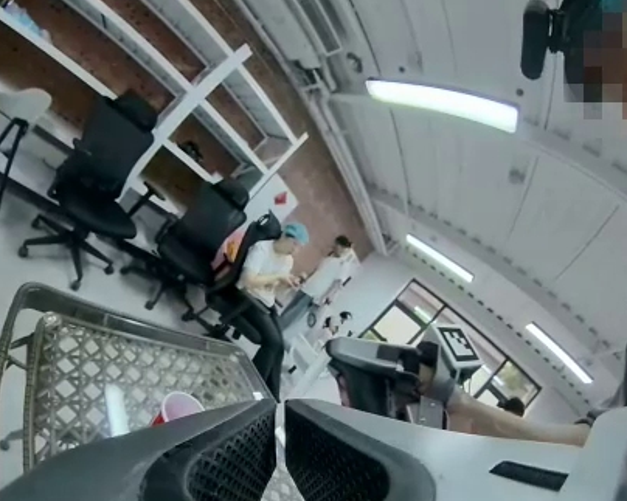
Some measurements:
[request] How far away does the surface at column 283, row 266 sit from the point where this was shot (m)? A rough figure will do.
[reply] 1.8 meters
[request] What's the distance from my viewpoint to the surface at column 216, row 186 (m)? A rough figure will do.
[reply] 1.9 meters
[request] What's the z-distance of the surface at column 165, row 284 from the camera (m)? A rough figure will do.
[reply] 1.7 meters
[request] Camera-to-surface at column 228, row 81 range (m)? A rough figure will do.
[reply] 2.0 meters
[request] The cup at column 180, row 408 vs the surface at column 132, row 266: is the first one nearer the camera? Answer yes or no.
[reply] Yes
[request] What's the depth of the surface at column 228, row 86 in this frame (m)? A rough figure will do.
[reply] 2.1 meters
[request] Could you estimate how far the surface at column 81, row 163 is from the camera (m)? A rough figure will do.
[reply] 1.0 meters
